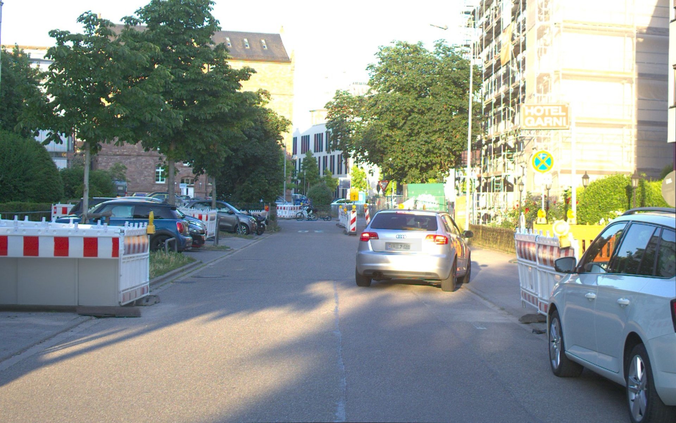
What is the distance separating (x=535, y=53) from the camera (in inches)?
2387

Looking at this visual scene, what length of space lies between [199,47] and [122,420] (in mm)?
30526

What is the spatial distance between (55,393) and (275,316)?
6.41m

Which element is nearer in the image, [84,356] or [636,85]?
[84,356]

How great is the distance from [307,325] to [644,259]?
633cm

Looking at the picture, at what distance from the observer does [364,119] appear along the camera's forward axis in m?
66.0

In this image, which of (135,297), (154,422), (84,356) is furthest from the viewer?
(135,297)

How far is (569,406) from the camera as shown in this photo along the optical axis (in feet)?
29.8

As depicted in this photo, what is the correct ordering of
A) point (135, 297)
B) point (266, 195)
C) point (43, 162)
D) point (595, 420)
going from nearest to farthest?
point (595, 420)
point (135, 297)
point (43, 162)
point (266, 195)

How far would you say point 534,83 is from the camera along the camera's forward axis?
54.5m

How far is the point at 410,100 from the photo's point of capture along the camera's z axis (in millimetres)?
64482

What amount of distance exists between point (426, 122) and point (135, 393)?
183 ft

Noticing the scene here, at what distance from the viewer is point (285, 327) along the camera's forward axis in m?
13.9

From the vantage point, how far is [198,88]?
3703cm

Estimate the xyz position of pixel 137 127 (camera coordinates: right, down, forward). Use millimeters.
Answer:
(-4054, -1618, 24730)

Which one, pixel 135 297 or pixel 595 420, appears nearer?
pixel 595 420

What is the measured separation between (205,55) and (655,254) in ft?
101

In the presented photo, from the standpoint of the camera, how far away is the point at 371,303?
17.4 m

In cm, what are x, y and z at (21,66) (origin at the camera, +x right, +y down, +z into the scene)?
(-1952, -865, 7487)

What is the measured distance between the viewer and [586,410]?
899 centimetres

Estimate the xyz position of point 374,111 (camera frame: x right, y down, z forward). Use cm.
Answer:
(214, -525, 6637)

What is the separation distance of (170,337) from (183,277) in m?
10.4

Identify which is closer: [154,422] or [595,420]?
[154,422]
